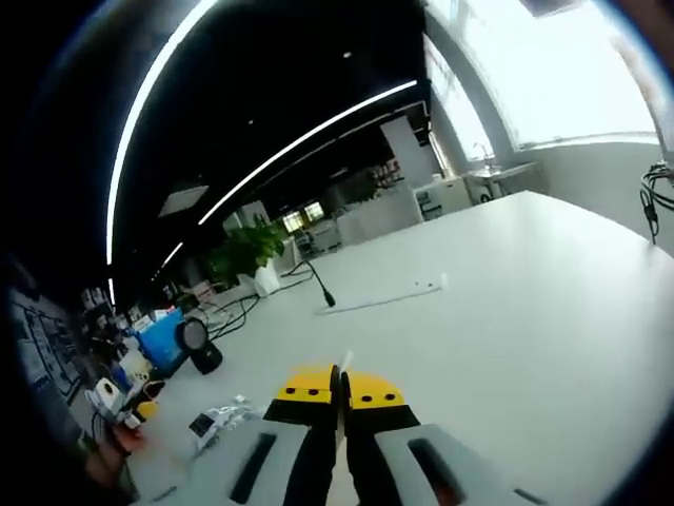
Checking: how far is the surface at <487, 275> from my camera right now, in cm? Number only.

33.6

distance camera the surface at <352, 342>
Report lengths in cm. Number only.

34.1

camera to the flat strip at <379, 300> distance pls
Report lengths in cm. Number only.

43.7

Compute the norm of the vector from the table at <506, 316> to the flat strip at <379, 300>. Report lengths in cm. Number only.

25.2

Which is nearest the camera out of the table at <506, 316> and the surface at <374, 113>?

table at <506, 316>

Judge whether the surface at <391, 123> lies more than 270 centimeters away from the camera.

Yes.

